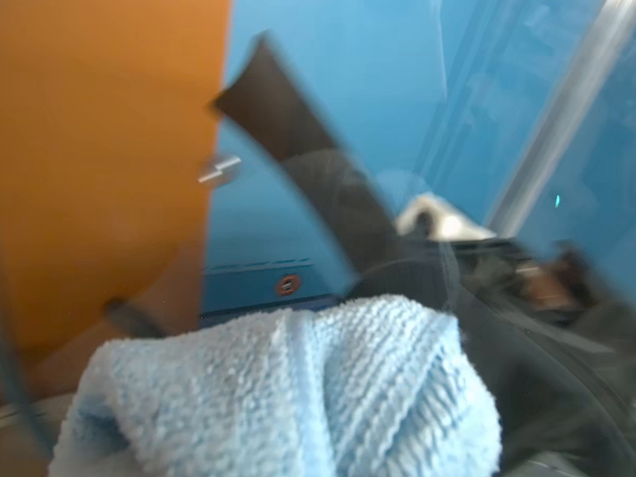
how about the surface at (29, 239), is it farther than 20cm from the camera yes
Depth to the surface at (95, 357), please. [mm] about 82mm
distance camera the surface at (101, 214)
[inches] about 15.4in
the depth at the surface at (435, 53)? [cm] about 46.6cm
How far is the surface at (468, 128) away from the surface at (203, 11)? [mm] about 432mm
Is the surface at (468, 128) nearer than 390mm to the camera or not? no
